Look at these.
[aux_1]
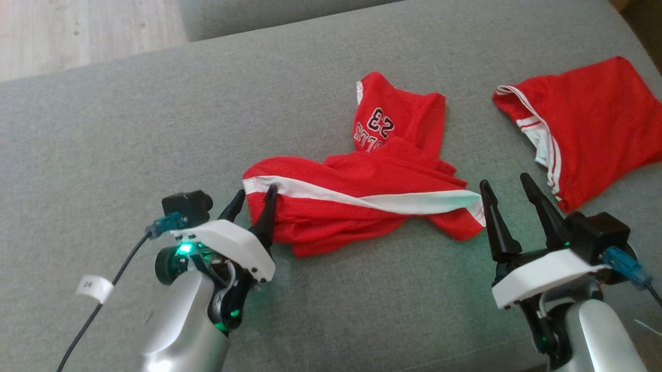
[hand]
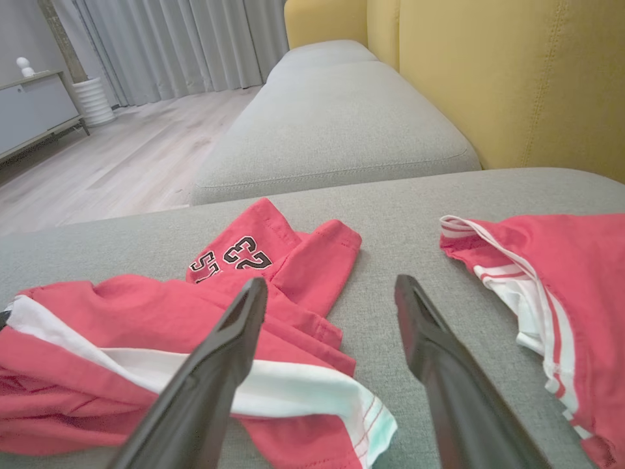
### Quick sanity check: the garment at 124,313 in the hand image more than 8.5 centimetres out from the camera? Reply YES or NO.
YES.

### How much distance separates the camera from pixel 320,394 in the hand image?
16 centimetres.

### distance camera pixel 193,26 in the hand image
328 centimetres.

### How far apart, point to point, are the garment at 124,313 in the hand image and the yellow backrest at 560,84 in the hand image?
59 centimetres.

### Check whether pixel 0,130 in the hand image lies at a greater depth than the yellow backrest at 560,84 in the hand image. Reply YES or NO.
YES.

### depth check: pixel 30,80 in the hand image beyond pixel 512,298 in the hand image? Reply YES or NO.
YES.

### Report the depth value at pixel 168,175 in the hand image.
166 centimetres.

